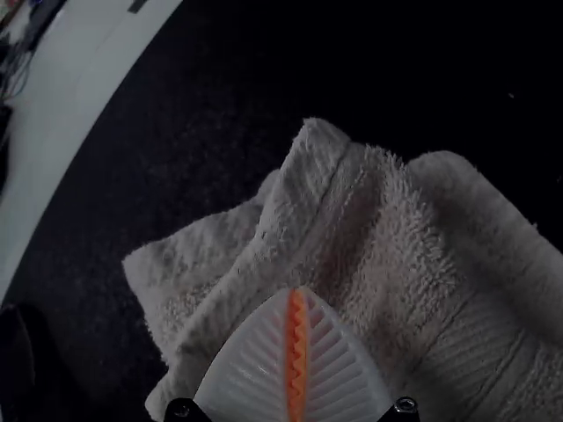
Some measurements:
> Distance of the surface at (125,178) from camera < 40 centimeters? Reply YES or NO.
YES
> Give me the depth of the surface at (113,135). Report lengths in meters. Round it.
0.36 meters
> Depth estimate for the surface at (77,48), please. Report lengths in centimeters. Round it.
62 centimeters
